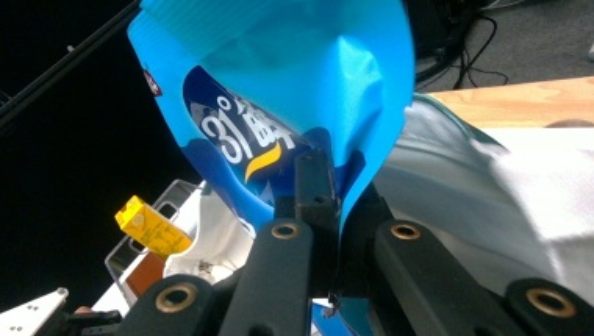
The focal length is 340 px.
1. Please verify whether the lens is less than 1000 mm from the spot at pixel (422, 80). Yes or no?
No.
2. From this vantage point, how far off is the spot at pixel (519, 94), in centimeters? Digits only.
37.6
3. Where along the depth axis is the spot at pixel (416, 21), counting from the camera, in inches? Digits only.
59.1
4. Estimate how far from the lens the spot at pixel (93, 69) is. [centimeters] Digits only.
108.1
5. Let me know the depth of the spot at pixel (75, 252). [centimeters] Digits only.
113.9
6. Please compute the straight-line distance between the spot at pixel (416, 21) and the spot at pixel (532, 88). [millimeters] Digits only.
1292
